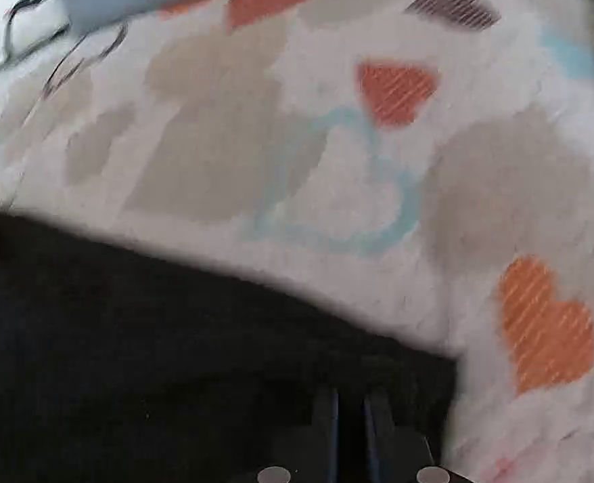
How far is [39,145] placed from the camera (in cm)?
30.7

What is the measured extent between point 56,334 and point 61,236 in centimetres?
6.8

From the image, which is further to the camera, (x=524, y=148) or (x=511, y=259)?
(x=524, y=148)

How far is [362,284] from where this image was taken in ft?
0.598

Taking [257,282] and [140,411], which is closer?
[140,411]

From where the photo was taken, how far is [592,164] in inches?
7.37

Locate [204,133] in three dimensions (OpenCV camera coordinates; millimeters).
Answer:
(-59, -69, 255)

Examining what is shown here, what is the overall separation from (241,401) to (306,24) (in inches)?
10.94

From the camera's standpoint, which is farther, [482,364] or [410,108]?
[410,108]

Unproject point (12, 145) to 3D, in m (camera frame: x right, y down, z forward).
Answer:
(-0.284, -0.102, 0.336)

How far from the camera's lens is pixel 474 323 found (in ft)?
0.524

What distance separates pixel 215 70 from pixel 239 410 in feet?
0.790

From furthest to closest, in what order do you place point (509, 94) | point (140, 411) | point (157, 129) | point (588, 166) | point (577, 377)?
point (157, 129)
point (509, 94)
point (588, 166)
point (140, 411)
point (577, 377)

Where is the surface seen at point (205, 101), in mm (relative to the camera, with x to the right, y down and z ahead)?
(-64, -97, 272)

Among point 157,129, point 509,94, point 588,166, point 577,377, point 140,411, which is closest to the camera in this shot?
point 577,377

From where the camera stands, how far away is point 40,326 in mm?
191

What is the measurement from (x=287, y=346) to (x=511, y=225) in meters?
0.120

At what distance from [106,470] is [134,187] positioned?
161mm

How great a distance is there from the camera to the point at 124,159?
259mm

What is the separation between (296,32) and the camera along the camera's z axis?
0.296 meters

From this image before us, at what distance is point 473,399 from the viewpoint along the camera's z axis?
0.467 ft

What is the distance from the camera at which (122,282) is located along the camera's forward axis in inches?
7.82

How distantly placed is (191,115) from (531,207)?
21.7cm
